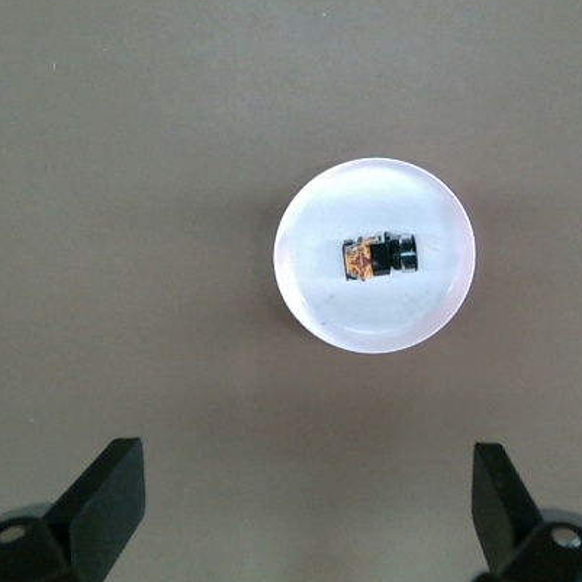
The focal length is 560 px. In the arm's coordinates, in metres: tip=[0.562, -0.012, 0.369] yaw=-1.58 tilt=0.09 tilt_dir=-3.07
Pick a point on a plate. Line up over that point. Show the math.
Plate: pixel (365, 198)
Where the gripper would land: (331, 234)
Offset right in the picture ≈ 0.031 m
Offset up in the picture ≈ 0.033 m
Picture right, in the arm's axes = (cos(yaw), sin(yaw)) = (cos(-1.58), sin(-1.58)) = (-0.009, -1.000)
Picture up, in the arm's axes = (-sin(yaw), cos(yaw)) = (1.000, -0.009)
Move = offset right × picture right + offset up × picture up = 0.031 × (-0.009, -1.000) + 0.033 × (1.000, -0.009) = (0.033, -0.031) m
Target = tip + move = (0.562, -0.012) + (0.033, -0.031) = (0.595, -0.043) m
Distance to move = √(0.033² + (-0.031)²) = 0.045 m
Lined up before the move (within 0.02 m)? 0.045 ≥ 0.02, so no
